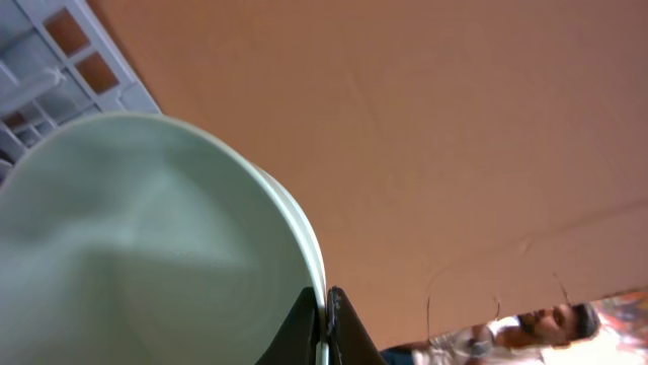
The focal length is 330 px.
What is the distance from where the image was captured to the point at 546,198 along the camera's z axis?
0.45 m

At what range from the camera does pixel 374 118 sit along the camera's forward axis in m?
0.42

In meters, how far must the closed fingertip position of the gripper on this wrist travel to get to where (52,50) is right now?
0.30

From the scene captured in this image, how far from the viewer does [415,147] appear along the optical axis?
0.43 meters

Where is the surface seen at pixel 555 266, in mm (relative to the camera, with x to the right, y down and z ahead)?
(350, 126, 485)

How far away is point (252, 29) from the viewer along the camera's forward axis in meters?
0.39

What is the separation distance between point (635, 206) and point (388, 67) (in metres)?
0.39

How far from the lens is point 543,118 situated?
410 mm

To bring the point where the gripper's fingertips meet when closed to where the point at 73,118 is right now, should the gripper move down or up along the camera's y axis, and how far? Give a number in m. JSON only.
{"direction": "up", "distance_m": 0.089}

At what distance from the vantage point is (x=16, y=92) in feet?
0.72

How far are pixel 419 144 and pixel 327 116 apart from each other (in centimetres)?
12.7

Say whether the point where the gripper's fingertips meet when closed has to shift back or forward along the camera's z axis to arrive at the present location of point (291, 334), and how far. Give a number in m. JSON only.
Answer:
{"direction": "back", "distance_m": 0.030}

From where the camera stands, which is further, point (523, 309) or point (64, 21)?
point (523, 309)

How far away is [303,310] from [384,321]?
52.9 cm

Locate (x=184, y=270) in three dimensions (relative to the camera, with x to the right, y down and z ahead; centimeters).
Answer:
(-6.2, 4.0, 14.8)

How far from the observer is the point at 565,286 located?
1.625 ft

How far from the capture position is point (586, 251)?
474mm

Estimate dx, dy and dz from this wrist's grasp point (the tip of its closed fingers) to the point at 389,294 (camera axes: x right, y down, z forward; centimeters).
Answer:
(11.0, 14.7, 43.3)

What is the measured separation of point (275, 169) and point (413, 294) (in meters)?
0.30

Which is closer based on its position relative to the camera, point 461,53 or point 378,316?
point 461,53

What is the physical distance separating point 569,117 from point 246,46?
1.348ft

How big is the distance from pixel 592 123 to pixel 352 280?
0.39 meters

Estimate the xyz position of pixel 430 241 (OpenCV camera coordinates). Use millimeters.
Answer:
(163, 90, 487)

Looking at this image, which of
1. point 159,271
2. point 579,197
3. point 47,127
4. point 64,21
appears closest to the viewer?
point 159,271

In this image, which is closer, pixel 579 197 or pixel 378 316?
pixel 579 197

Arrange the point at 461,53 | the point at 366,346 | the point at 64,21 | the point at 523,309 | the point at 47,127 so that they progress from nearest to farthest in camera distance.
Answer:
1. the point at 366,346
2. the point at 64,21
3. the point at 47,127
4. the point at 461,53
5. the point at 523,309

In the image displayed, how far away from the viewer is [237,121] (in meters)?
0.43
